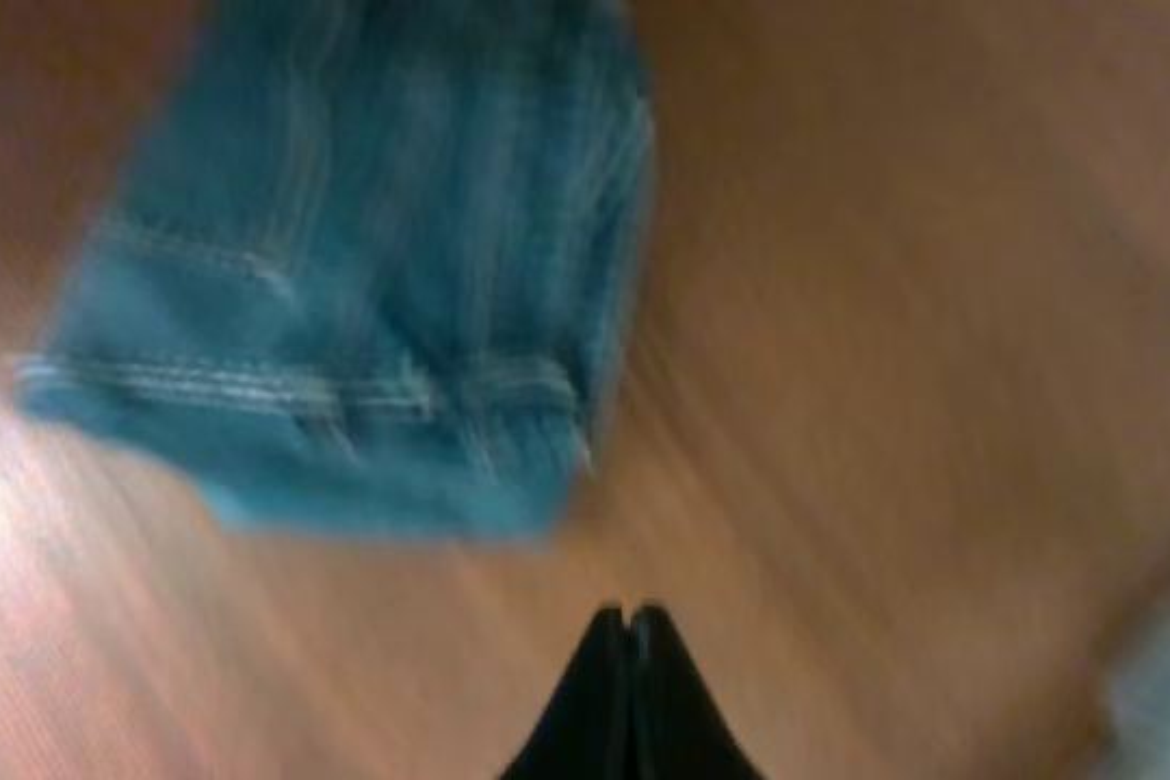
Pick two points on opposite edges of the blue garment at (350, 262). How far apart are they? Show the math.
Actual size ≈ 21.8 cm
Edges: (83, 253), (631, 272)
Apparent size = sqrt((631 - 83)^2 + (272 - 253)^2) = 548 px
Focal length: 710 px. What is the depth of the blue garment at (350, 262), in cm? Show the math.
Depth = focal length * actual size / apparent size = 710 * 21.8 / 548 = 28.2 cm
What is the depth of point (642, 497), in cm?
31.9
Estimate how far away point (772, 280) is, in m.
0.342
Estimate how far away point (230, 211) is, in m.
0.274
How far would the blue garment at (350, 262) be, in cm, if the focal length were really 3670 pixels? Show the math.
Depth = focal length * actual size / apparent size = 3670 * 21.8 / 548 = 146.0 cm
